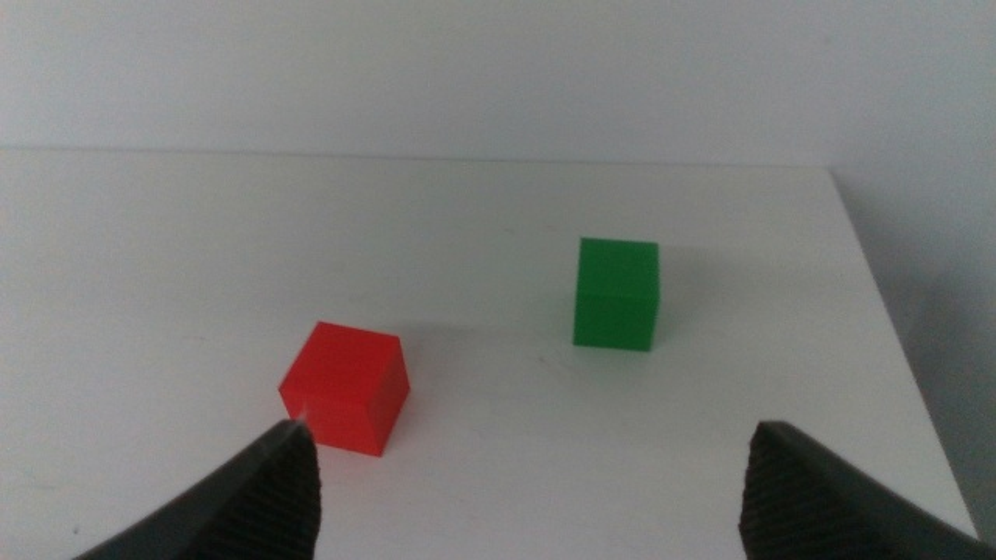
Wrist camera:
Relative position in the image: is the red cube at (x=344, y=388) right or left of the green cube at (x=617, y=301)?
left
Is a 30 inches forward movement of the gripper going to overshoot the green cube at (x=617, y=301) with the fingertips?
yes
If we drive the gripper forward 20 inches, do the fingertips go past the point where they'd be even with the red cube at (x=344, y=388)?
yes
